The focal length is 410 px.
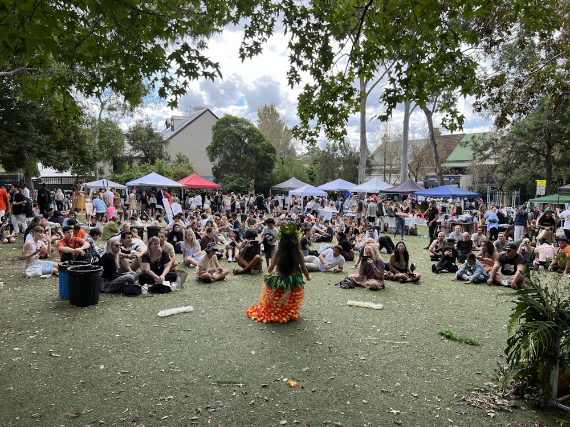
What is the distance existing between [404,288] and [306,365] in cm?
477

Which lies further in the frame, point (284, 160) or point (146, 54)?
point (284, 160)

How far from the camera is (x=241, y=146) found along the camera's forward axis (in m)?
38.3

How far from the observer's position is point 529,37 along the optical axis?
718cm

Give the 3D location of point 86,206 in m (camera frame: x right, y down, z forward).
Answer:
(-9.22, -0.33, 18.81)

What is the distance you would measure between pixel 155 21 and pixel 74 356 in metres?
4.53

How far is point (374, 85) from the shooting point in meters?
28.7

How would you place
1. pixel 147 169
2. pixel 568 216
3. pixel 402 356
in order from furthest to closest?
pixel 147 169 > pixel 568 216 > pixel 402 356

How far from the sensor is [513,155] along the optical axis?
30.9 metres

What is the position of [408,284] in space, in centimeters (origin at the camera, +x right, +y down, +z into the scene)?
(285, 165, 936)

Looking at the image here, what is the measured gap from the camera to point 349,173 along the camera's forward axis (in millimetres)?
41281

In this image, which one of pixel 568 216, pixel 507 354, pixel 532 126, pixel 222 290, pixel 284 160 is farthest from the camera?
pixel 284 160

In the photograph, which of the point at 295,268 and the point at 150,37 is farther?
the point at 295,268

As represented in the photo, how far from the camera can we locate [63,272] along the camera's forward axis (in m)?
7.05

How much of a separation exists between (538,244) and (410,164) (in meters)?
34.8

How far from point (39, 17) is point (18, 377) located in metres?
3.69

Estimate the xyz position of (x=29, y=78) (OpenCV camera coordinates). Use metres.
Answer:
(-3.58, -1.89, 5.68)

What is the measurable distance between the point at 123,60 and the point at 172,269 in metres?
4.60

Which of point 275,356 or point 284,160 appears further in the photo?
point 284,160

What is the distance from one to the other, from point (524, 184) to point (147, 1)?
37.3 meters

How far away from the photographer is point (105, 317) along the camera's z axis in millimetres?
6359

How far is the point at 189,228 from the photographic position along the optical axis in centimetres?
1195

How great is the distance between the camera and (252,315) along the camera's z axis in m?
6.54
